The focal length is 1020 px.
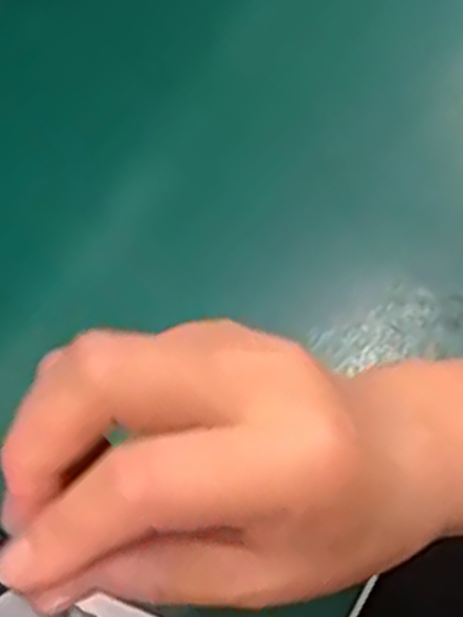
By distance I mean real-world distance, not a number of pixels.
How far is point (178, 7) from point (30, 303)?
0.550 ft

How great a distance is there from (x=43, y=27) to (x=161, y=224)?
0.380 feet

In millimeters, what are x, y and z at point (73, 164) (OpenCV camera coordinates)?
(-83, -75, 529)

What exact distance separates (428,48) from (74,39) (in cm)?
17.2

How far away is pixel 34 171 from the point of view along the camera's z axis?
0.531m

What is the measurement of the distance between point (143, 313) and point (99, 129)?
9.8cm

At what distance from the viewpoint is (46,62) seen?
519 mm

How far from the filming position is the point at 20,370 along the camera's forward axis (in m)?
0.530

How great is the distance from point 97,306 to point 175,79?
4.84 inches

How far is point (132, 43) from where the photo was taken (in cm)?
51.4

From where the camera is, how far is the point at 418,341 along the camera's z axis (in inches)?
16.91

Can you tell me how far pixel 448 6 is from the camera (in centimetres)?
50.3

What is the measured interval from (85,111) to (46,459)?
327 mm

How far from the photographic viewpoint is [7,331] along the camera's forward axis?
53.5cm

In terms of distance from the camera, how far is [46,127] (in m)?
0.527

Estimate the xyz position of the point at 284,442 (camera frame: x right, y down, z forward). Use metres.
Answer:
(0.012, 0.030, 0.232)

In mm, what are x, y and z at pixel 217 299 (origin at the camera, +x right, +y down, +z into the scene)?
(-8, -4, 526)

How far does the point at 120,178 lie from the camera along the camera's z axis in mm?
526
